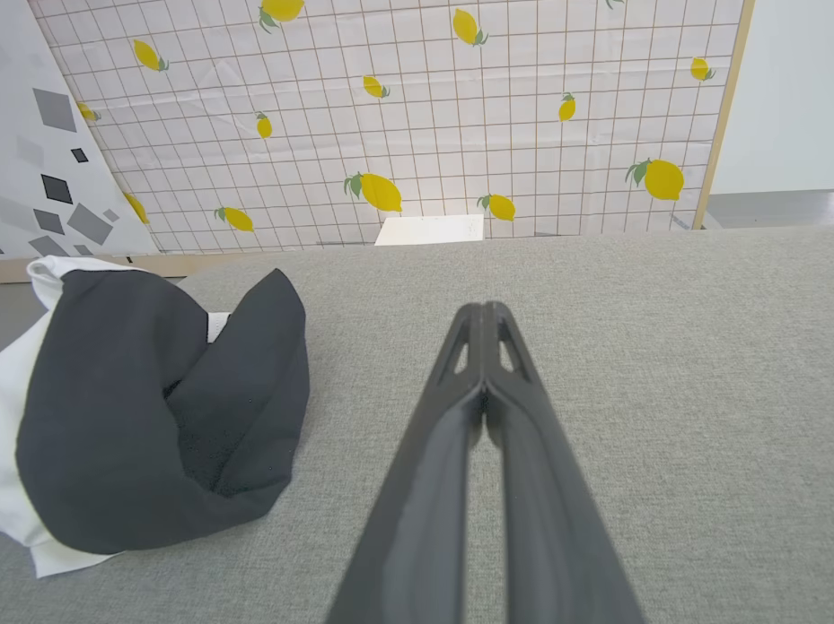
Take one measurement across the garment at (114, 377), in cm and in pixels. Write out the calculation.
Real span ≈ 13.9 cm
Edges: (103, 559), (122, 266)
Span in the image = √((122 - 103)² + (559 - 266)²) = 294 px
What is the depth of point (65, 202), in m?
0.942
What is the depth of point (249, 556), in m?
0.214
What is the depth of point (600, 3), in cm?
68.7
